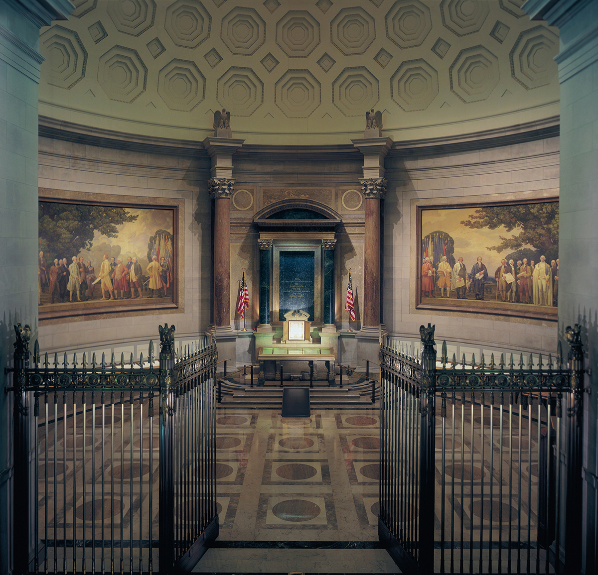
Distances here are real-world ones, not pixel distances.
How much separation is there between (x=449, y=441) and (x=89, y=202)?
1186cm

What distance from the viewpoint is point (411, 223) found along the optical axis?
52.6 ft

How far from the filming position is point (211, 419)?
6602 millimetres

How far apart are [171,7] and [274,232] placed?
7.84m

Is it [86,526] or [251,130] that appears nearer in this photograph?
[86,526]

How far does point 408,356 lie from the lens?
5.64 metres

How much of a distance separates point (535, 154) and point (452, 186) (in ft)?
8.54

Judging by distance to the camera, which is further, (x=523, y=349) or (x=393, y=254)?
(x=393, y=254)

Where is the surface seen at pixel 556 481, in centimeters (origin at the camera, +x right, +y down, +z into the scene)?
(323, 244, 595)

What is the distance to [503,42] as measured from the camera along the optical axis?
46.2ft

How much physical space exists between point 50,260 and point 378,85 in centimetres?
1187

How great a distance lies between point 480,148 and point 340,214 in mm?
4855

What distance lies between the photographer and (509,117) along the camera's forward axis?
14.2 m

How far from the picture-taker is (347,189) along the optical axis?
16469mm

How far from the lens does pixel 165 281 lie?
15.9 metres

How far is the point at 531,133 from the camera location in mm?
13242

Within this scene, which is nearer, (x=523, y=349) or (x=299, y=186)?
(x=523, y=349)

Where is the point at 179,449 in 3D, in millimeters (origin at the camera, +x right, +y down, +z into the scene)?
(-1366, 1860, 5426)

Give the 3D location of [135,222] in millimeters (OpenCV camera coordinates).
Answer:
(-5228, -2075, 15180)

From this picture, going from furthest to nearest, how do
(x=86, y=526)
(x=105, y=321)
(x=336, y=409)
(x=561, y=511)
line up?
(x=105, y=321) > (x=336, y=409) > (x=86, y=526) > (x=561, y=511)

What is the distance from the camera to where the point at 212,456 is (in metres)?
7.23

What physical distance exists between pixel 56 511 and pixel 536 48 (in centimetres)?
1560

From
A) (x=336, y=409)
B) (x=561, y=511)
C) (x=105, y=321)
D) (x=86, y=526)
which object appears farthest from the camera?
(x=105, y=321)
